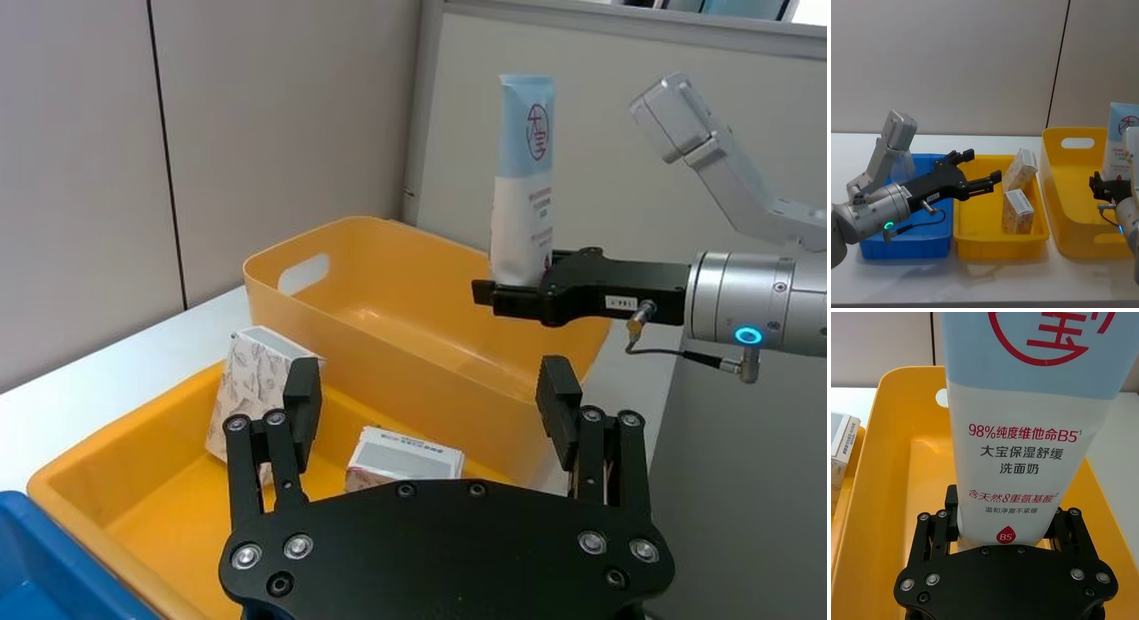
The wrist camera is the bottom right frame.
(1) Report the depth value at the tube near (x=1025, y=427). [cm]
Solution: 8.9 cm
(2) Can you estimate how far the tube near (x=1025, y=427) is from the point at (x=962, y=575)? [cm]
Solution: 7.0 cm
(3) Find the distance between the point at (x=995, y=436) and the camera. [cm]
Solution: 9.1 cm
(4) I want the one farther from the camera, the point at (x=962, y=575) or the point at (x=1004, y=425).
Solution: the point at (x=962, y=575)
(5) In this picture, how far from the camera is the point at (x=991, y=457)? [cm]
Solution: 9.6 cm
(6) In terms of depth, which comes first from the camera: the point at (x=919, y=512) or the point at (x=941, y=521)?
Solution: the point at (x=941, y=521)
(7) How far would I have to move to get from the point at (x=995, y=436) to the point at (x=1004, y=425) in a straight line? [cm]
Solution: 0.5 cm
